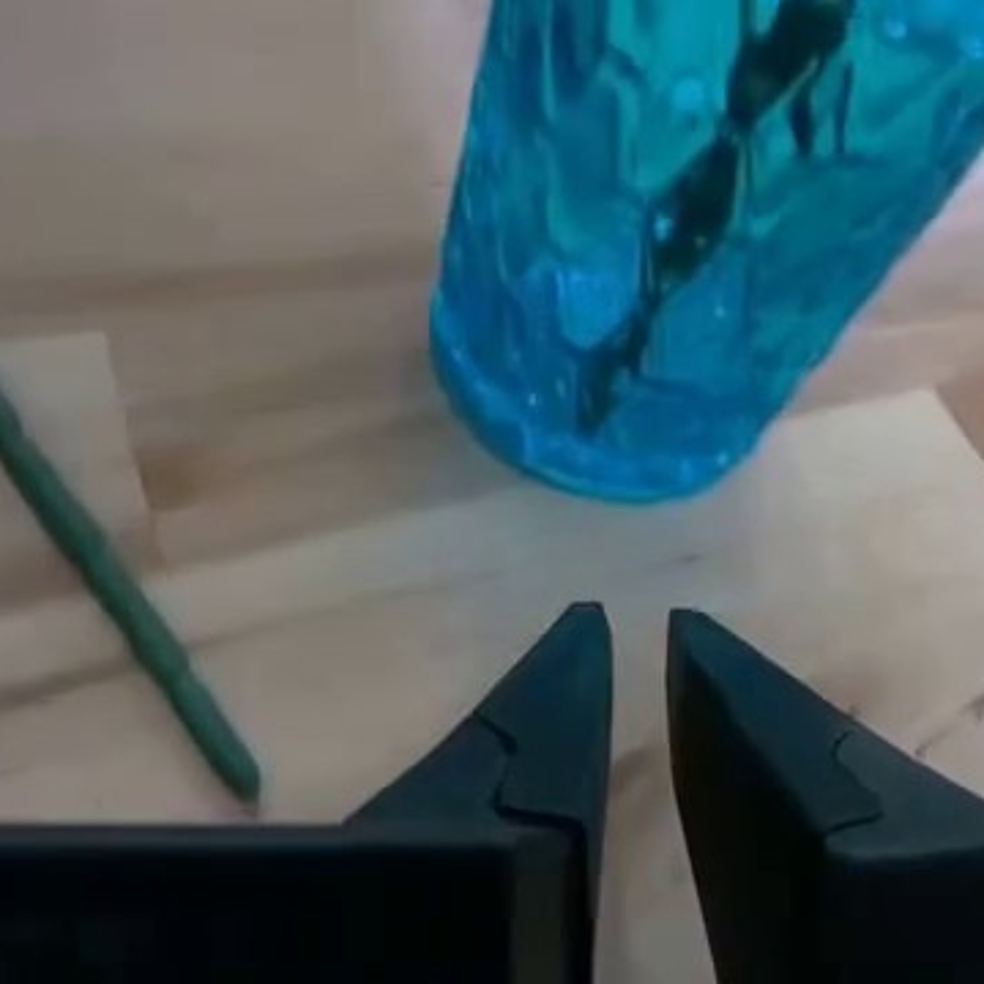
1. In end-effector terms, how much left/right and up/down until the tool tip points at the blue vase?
right 0.6cm and up 5.9cm
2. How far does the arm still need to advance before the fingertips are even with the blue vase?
~0.5cm
